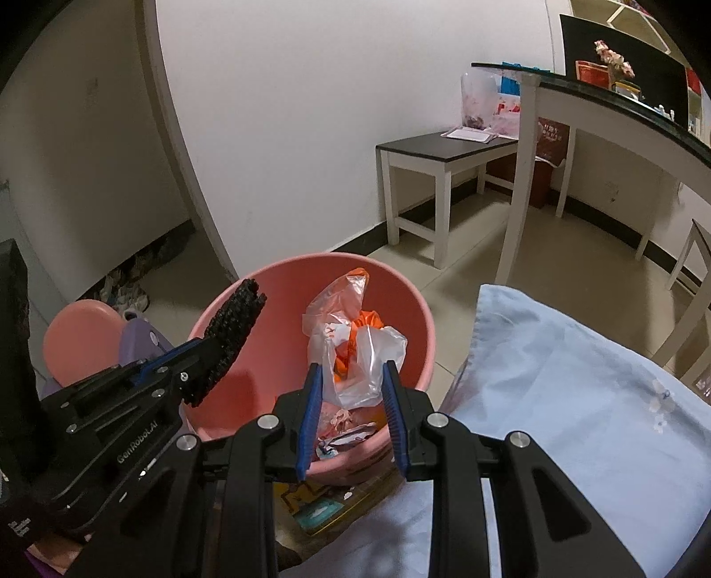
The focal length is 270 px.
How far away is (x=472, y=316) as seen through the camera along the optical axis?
2.760 ft

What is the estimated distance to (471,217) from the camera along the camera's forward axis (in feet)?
4.246

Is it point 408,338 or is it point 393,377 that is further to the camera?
point 408,338

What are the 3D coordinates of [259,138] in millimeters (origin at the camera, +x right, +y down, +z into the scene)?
(-261, -451, 627)

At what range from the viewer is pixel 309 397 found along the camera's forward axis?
0.091m

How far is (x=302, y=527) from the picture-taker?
0.269m

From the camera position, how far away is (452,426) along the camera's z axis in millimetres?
73

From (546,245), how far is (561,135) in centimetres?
66.7

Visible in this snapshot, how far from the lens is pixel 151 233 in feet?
4.803

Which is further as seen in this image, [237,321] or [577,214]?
[577,214]

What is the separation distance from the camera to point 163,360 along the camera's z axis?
125 millimetres

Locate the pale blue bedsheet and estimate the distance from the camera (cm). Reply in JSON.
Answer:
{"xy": [578, 400], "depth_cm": 15.8}

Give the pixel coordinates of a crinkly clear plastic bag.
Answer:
[356,351]

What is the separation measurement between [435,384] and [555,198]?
1.462 meters

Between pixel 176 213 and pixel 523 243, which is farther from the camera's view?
pixel 176 213

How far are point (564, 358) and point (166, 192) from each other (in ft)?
6.672

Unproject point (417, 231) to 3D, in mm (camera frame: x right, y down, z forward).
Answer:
(249, -273, 1026)

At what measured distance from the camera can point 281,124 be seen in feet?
2.109

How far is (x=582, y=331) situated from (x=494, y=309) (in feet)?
0.308
